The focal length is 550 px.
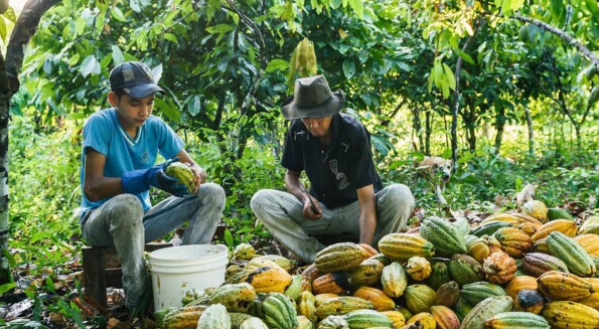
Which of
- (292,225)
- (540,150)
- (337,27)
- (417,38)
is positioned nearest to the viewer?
(292,225)

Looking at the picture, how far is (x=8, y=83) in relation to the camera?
274cm

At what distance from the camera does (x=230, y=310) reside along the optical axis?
6.93ft

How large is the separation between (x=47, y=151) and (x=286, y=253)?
473 centimetres

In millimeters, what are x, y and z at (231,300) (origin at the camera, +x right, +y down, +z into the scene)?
(-255, 517, 2124)

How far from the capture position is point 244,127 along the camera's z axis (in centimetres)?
455

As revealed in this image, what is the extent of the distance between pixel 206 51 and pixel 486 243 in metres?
3.79

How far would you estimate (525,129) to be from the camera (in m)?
13.4

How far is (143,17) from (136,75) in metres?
2.83

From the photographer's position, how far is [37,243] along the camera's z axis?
3869 mm

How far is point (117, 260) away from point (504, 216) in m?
1.96

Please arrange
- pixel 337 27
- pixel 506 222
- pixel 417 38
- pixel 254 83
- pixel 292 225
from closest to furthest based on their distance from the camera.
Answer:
1. pixel 506 222
2. pixel 292 225
3. pixel 254 83
4. pixel 337 27
5. pixel 417 38

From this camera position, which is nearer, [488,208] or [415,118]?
[488,208]

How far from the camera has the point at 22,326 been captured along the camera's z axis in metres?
2.30

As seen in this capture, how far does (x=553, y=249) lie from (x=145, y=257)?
2.03 m

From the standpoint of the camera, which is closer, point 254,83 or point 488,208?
point 488,208

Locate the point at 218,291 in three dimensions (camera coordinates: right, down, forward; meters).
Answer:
(-0.31, 0.50, 2.19)

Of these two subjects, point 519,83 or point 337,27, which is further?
point 519,83

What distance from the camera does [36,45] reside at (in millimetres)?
5352

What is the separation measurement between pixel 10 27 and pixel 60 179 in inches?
62.3

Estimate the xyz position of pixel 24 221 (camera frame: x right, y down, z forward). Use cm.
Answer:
(-179, 38, 386)

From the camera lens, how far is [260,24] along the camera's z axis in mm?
5376

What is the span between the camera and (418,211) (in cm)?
436
